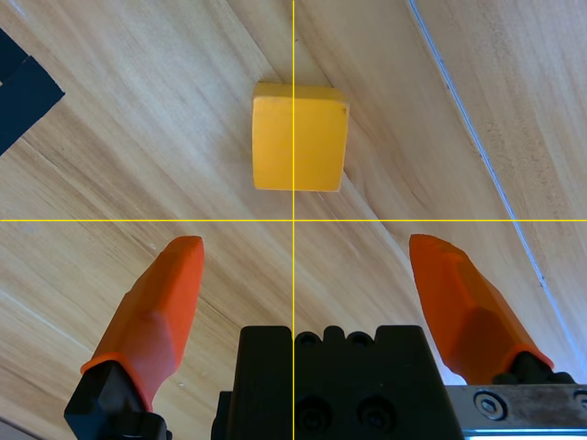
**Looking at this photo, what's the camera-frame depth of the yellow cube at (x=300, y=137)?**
14.5 centimetres.

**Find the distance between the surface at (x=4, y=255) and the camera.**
21.3 centimetres.

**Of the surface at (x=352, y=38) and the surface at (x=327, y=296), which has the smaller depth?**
The surface at (x=352, y=38).

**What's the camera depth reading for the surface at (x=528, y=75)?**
17.5 centimetres.

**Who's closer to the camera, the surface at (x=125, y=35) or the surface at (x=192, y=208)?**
The surface at (x=125, y=35).

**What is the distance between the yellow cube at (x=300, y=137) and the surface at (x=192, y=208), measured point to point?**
8.7 centimetres.

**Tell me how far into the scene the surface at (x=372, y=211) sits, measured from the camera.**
20.9 centimetres.

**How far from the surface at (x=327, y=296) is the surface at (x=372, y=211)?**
6.7 centimetres.

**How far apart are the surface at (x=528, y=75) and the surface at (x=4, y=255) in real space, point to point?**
30.6 centimetres.

